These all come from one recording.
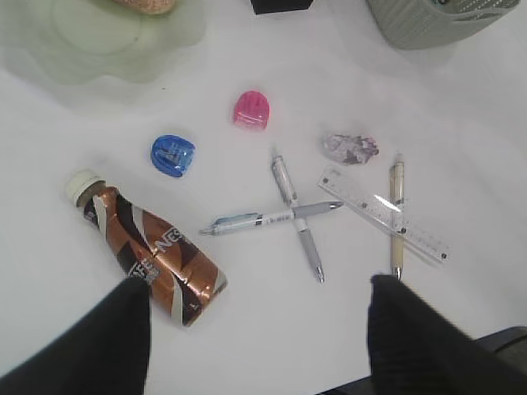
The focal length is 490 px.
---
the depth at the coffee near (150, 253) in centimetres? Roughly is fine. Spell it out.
forty-one centimetres
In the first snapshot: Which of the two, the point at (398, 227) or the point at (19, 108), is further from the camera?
the point at (398, 227)
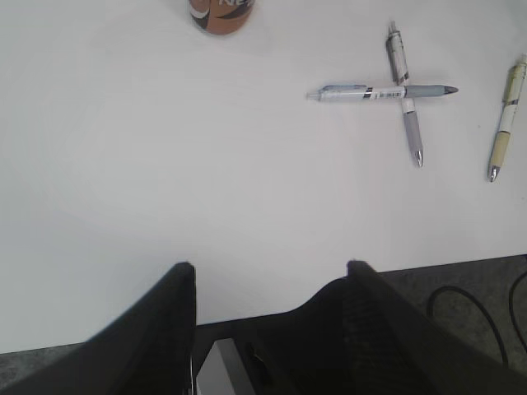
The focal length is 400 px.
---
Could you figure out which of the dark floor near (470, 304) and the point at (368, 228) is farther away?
the dark floor near (470, 304)
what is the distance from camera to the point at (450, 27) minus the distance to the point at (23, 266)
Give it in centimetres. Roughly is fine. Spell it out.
eleven centimetres
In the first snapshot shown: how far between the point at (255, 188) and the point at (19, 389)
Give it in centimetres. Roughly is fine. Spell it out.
forty-five centimetres
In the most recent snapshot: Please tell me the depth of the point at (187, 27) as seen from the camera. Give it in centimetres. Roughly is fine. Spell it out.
thirty-seven centimetres
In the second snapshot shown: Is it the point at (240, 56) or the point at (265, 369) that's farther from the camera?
the point at (265, 369)
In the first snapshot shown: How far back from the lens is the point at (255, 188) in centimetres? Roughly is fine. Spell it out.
fifty-two centimetres
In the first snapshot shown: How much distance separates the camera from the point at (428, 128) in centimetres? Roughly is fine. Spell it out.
sixty-one centimetres
